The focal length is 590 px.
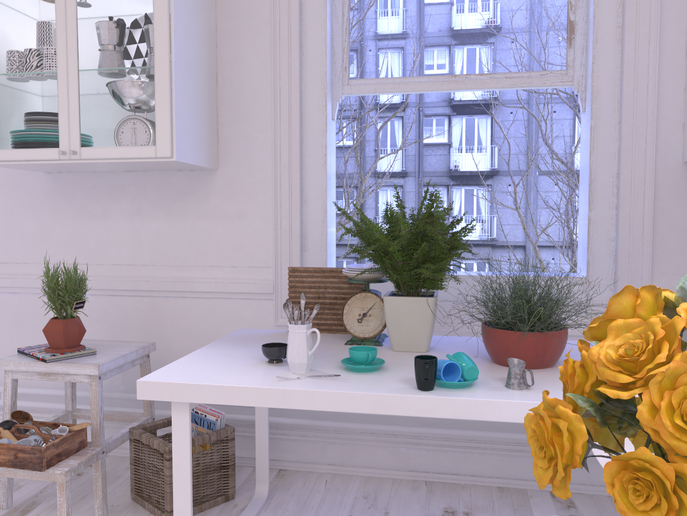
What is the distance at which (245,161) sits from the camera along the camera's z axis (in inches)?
97.5

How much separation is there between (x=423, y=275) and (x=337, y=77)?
111 centimetres

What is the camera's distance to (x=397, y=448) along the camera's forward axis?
242cm

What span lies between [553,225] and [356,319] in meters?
4.00

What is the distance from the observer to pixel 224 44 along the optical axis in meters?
2.46

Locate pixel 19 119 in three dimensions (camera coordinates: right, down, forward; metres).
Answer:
(-1.21, -0.51, 2.22)

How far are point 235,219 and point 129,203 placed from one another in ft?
1.60

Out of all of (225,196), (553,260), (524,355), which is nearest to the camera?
(524,355)

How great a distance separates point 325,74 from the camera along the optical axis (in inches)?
95.6

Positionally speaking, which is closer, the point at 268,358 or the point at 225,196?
the point at 268,358

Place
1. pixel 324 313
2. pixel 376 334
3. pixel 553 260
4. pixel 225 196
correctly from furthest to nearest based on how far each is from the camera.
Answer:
pixel 553 260 → pixel 225 196 → pixel 324 313 → pixel 376 334

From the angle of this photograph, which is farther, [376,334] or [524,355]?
[376,334]

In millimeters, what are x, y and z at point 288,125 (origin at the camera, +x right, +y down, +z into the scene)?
(-223, -541, 2429)

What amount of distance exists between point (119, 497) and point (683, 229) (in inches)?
90.6

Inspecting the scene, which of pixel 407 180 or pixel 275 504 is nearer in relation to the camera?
pixel 275 504

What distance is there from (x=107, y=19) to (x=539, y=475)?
2.19 m

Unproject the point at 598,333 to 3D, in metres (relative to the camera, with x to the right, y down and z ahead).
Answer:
(0.22, 0.06, 0.51)

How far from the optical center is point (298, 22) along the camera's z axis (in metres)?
2.40

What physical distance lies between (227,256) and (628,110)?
5.46ft

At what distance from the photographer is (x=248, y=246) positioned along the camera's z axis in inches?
98.3

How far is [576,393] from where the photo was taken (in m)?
0.48

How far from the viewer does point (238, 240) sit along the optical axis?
2.50m

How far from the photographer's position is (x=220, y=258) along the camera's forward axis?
2525mm
